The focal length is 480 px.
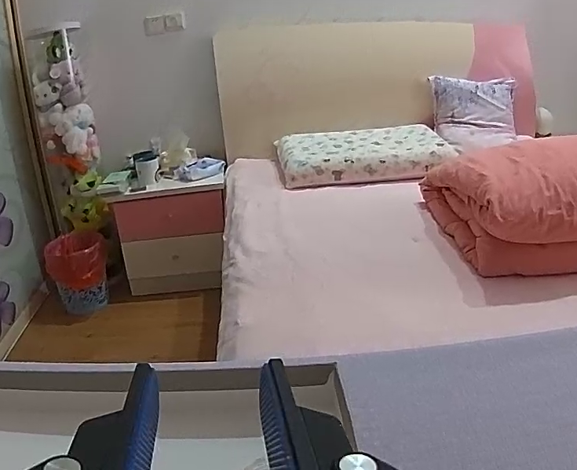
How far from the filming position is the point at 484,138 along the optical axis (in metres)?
1.849

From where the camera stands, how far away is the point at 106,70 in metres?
1.946

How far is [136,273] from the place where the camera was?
1914mm

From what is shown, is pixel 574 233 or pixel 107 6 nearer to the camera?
pixel 574 233

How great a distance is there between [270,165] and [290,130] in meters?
0.203

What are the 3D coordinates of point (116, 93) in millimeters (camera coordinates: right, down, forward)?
(-742, -636, 1987)

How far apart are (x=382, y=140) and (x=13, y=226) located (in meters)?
1.516

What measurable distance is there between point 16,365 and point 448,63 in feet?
6.957

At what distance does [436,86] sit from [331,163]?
27.12 inches

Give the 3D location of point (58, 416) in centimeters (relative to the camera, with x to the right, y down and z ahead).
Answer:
(-14.4, 11.7, 27.0)

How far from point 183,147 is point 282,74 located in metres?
0.523

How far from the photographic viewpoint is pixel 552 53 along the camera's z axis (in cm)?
207.5

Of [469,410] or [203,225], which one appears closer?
[469,410]

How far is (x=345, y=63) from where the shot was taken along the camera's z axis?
6.476 ft

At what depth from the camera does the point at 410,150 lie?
1.724 meters

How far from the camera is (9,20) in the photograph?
69.00 inches

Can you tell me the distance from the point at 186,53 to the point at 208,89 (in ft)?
0.614

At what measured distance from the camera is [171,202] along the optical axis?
1.814 m

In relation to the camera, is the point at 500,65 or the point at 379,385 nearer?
the point at 379,385

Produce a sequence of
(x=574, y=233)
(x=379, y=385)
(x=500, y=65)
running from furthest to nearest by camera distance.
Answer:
(x=500, y=65) > (x=574, y=233) > (x=379, y=385)

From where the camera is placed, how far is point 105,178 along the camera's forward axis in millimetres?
1967

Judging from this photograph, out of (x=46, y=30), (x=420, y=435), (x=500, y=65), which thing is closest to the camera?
(x=420, y=435)

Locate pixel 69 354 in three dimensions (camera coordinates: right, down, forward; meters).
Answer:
(-0.778, 0.429, 1.580)
